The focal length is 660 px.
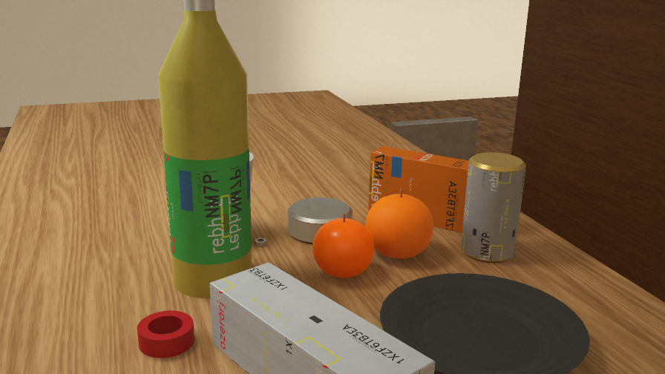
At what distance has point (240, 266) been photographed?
710mm

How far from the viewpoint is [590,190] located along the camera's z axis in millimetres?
2076

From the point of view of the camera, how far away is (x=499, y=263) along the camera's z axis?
793mm

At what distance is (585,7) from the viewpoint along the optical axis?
6.617 feet

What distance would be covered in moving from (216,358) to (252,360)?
51 millimetres

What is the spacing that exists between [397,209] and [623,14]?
1440mm

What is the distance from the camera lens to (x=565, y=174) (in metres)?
2.182

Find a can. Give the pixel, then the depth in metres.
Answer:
(314,216), 0.831 metres

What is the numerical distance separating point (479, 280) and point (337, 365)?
0.911 feet

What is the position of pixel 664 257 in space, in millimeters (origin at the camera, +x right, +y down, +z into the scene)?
(925, 195, 1832)

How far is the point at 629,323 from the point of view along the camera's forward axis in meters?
0.672

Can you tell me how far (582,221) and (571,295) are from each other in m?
1.504

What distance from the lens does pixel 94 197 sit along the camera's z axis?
97.5 cm

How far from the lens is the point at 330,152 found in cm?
120.7

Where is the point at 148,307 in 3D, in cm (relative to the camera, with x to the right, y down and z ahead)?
(-19.1, 12.5, 68.3)

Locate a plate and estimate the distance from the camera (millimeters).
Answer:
(485, 325), 655 millimeters

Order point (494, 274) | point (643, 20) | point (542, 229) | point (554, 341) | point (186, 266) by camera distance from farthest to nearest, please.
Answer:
point (643, 20) → point (542, 229) → point (494, 274) → point (186, 266) → point (554, 341)

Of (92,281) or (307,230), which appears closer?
(92,281)

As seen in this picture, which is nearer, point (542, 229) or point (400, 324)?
point (400, 324)
